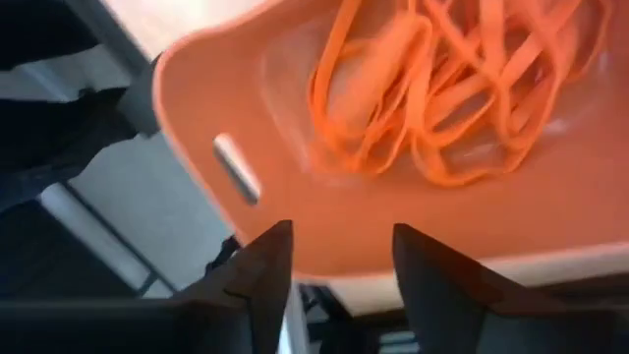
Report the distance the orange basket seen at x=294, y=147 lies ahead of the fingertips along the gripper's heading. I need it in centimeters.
6.4
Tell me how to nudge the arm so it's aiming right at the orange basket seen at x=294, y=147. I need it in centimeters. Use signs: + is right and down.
(-2.2, -1.3)
